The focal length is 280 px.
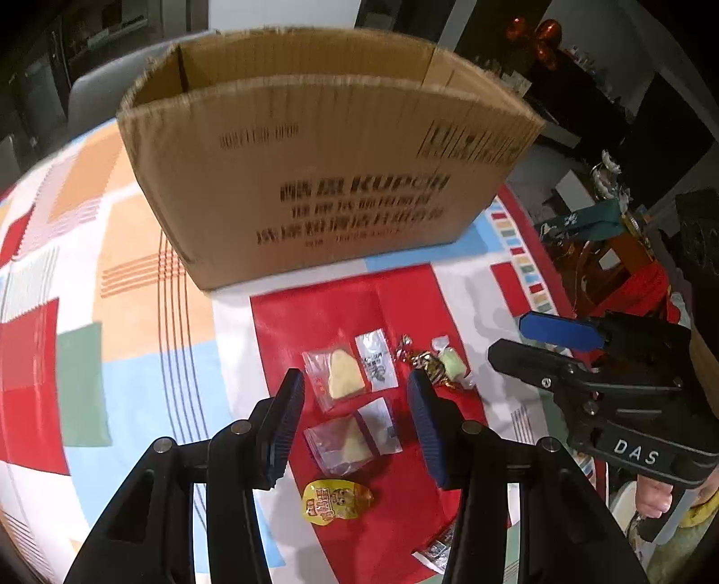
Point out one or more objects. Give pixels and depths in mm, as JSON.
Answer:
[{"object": "patchwork tablecloth", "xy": [135, 314], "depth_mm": 174}]

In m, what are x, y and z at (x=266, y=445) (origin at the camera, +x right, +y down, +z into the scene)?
(-0.027, 0.042, 0.072)

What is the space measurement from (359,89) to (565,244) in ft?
1.685

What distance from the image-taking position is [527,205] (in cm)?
154.7

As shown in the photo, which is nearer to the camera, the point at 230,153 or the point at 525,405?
the point at 230,153

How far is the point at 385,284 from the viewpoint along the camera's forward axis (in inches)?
9.00

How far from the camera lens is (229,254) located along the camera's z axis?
0.523 feet

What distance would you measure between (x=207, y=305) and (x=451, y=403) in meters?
0.182

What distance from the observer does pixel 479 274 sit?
25.5 centimetres

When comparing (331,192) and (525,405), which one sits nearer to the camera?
(331,192)

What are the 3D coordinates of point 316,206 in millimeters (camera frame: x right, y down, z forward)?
(-23, -55, 147)

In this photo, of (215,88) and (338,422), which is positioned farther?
(338,422)

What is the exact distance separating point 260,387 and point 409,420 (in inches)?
4.30

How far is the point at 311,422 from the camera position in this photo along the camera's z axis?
0.581 feet

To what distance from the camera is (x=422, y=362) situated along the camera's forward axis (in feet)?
0.626

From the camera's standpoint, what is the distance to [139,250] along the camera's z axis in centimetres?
19.4

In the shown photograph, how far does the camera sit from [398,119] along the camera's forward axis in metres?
0.104

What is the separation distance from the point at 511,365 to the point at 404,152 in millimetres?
122
